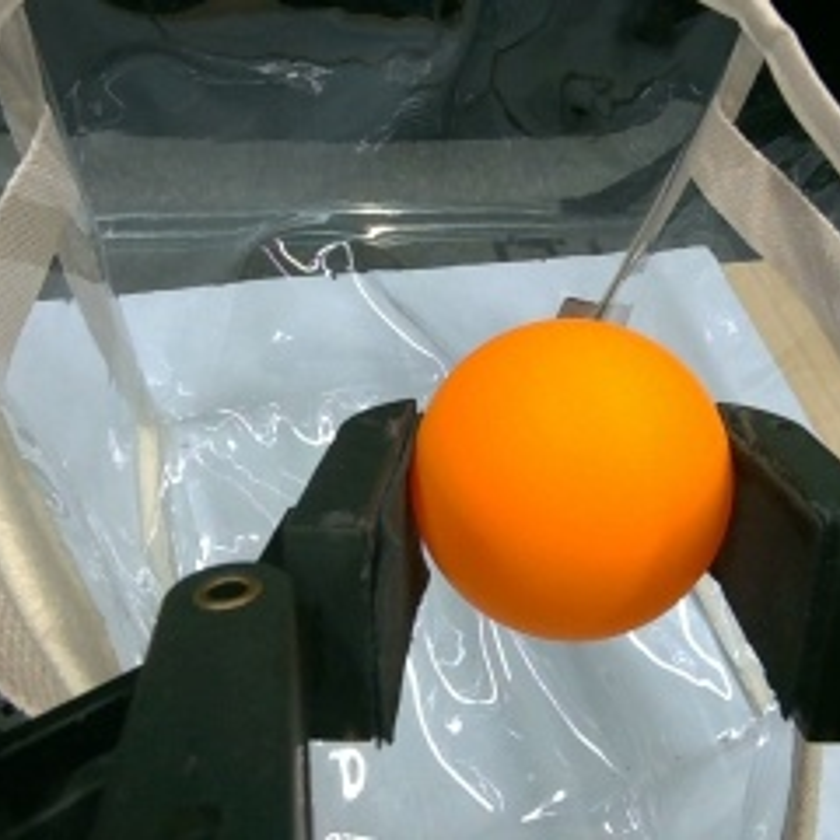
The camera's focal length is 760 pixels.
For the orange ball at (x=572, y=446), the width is 3.8cm.
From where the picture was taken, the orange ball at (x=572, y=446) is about 8.5cm away.
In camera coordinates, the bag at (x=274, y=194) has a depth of 29.5cm.
